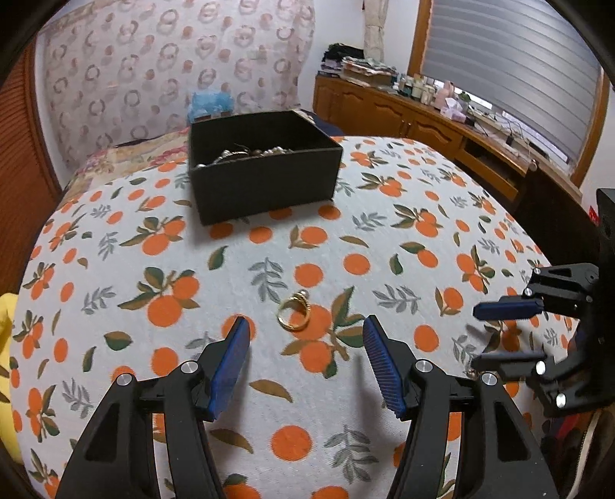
Of the point at column 157, row 389 and the point at column 369, row 90, the more distant from the viewpoint is the point at column 369, row 90.
The range from the camera to the point at column 175, row 382 is 6.4 cm.
Between the point at column 459, row 94 and the point at column 145, row 232, the one closer to the camera is the point at column 145, row 232.
From where the picture was taken, the point at column 422, row 181 is about 28.5 cm away.
The point at column 281, row 99 is at a depth of 174.4 cm.
Measured point to point, the point at column 459, row 94 and the point at column 369, row 90 are 65.2 cm apart.
